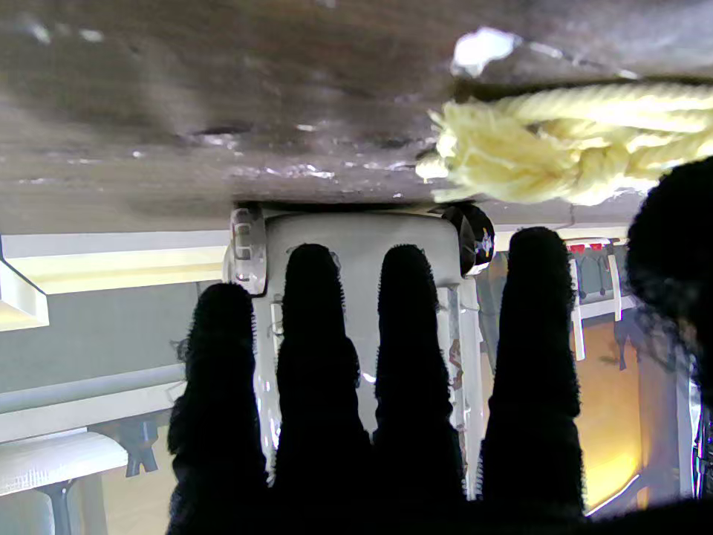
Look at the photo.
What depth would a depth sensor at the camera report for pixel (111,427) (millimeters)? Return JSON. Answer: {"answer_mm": 437}
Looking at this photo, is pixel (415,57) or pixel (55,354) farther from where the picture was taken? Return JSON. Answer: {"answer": "pixel (55,354)"}
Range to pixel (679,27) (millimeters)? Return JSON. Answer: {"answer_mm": 63}
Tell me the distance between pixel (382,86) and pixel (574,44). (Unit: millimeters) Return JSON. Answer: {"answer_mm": 35}
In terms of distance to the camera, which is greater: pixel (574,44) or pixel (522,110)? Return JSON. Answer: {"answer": "pixel (522,110)"}
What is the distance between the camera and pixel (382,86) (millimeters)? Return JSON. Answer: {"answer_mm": 83}
